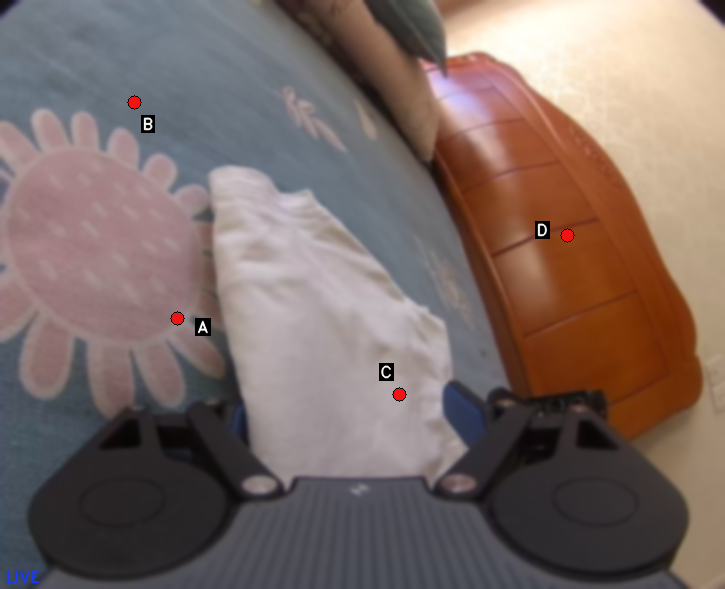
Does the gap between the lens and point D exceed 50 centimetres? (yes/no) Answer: yes
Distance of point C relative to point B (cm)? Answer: 23.9 centimetres
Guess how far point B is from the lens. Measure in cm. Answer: 13.3 centimetres
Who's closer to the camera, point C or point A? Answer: point A
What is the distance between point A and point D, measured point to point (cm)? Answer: 102.2 centimetres
